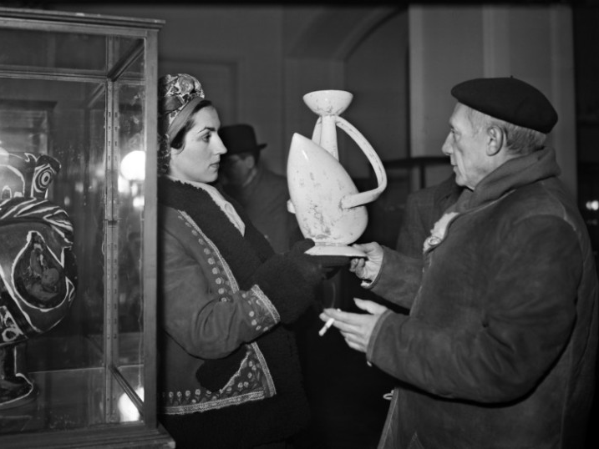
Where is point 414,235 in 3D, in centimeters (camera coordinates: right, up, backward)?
(47, -5, -265)

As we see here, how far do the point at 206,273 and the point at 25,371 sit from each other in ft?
1.67

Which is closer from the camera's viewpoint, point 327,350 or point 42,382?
point 42,382

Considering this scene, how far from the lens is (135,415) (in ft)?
4.17

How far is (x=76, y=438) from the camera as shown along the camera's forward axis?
1.18 m

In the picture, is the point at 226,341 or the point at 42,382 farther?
the point at 42,382

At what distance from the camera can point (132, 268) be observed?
4.41 ft

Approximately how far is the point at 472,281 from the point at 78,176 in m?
1.03

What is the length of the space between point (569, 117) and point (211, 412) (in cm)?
358

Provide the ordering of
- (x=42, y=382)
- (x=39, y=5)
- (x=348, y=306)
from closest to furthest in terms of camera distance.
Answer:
(x=42, y=382)
(x=39, y=5)
(x=348, y=306)

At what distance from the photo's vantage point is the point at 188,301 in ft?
4.52

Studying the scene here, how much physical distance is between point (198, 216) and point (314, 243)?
281mm

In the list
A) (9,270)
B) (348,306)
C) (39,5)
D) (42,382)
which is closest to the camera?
(9,270)

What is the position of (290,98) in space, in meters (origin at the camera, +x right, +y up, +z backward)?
(-0.09, 1.28, -6.61)

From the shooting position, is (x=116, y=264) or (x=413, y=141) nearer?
(x=116, y=264)

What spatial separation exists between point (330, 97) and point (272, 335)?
0.57m

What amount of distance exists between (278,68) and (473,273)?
18.4ft

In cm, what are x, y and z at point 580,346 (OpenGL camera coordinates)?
(56, -24, -130)

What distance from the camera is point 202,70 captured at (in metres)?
6.54

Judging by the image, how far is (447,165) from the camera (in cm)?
467

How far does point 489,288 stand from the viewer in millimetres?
1243

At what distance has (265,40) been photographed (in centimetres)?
666

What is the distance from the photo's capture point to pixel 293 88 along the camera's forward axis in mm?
6672
